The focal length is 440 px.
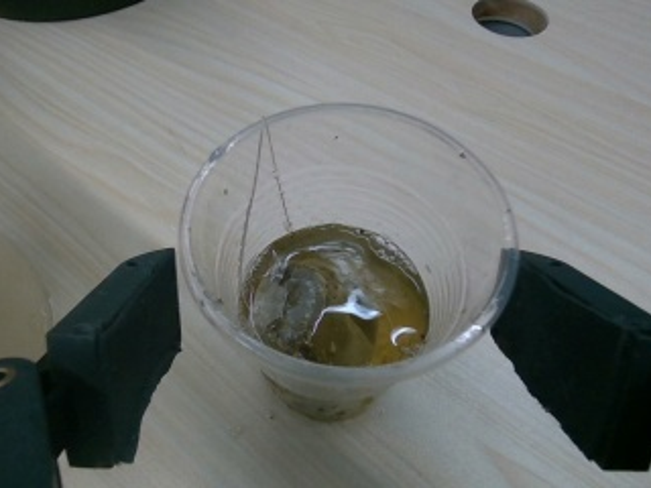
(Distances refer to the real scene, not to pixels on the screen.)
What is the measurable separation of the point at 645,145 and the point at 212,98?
9.26 inches

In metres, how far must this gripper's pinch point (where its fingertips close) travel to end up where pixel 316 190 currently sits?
0.021

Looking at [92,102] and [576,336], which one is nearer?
[576,336]

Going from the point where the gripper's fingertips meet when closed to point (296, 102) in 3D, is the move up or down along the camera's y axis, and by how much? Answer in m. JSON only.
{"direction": "up", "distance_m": 0.087}

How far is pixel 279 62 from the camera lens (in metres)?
0.269

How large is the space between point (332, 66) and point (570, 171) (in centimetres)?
14.4

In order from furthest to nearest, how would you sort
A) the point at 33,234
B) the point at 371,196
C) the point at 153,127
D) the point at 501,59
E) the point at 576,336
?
1. the point at 501,59
2. the point at 153,127
3. the point at 33,234
4. the point at 371,196
5. the point at 576,336

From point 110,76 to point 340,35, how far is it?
0.477 ft

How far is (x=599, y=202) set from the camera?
8.69 inches

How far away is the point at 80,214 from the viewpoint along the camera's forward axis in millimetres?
202

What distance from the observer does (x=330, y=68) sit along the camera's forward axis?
26.7 centimetres

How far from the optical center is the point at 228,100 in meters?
0.249

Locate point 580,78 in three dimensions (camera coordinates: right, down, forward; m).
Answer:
(0.151, -0.099, 0.271)

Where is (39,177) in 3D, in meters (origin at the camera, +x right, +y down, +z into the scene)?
(-0.144, -0.033, 0.213)

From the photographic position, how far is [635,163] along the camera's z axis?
9.29 inches

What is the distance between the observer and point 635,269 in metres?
0.202

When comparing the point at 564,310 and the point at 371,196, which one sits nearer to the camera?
the point at 564,310

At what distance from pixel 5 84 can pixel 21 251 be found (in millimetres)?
126

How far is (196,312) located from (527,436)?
0.436ft

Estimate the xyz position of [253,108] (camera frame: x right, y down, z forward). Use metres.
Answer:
(-0.041, -0.076, 0.246)

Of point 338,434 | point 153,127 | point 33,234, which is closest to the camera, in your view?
point 338,434

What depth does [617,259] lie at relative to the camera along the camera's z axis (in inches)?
8.02

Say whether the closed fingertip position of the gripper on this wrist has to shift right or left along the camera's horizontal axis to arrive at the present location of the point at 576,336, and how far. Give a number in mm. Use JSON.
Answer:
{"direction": "right", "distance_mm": 42}

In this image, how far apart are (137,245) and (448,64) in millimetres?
209

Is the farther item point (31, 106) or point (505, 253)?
point (31, 106)

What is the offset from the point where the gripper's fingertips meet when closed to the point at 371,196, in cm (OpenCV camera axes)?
(1.1, -1.9, 0.5)

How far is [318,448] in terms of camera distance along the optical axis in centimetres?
15.5
